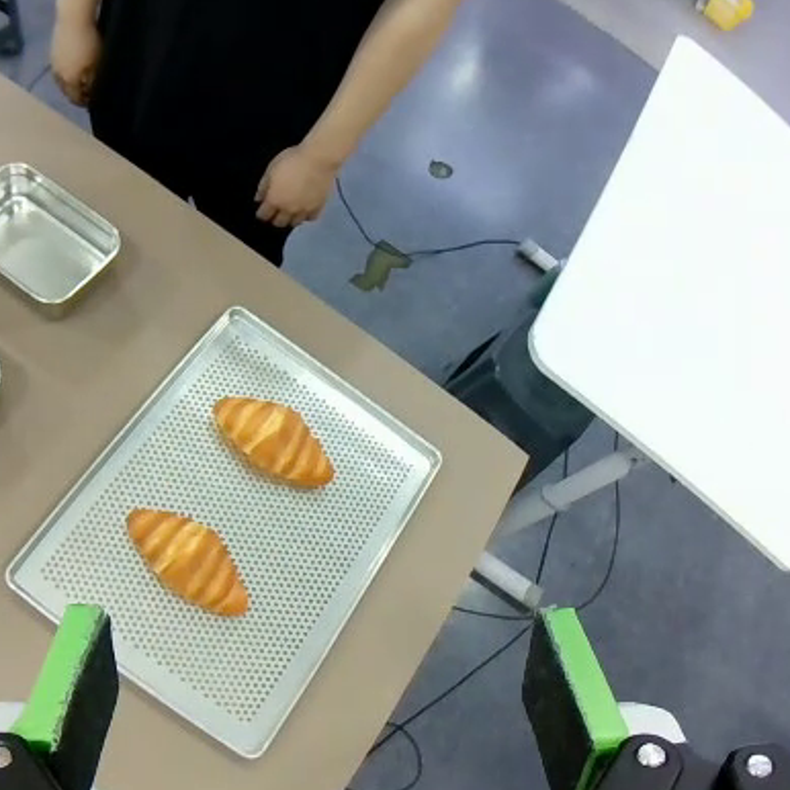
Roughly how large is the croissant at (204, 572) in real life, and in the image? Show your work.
True span ≈ 13.8 cm
Opposite edges: (142, 510), (242, 610)
Span in the image = √((242 - 142)² + (610 - 510)²) = 141 px
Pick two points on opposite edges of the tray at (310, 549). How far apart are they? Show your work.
True span ≈ 30.7 cm
Opposite edges: (114, 440), (350, 613)
Span in the image = √((350 - 114)² + (613 - 440)²) = 293 px
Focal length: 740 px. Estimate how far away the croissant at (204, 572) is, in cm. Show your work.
Distance from the camera = focal length × true span / span in the image = 740 × 13.8 / 141 = 72.4 cm
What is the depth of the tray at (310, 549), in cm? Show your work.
Distance from the camera = focal length × true span / span in the image = 740 × 30.7 / 293 = 77.5 cm
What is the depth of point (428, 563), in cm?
81.3
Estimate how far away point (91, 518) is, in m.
0.724
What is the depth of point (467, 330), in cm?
207.9
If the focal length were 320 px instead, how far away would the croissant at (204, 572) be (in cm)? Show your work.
Distance from the camera = focal length × true span / span in the image = 320 × 13.8 / 141 = 31.3 cm
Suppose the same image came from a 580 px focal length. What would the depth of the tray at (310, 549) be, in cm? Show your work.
Distance from the camera = focal length × true span / span in the image = 580 × 30.7 / 293 = 60.8 cm
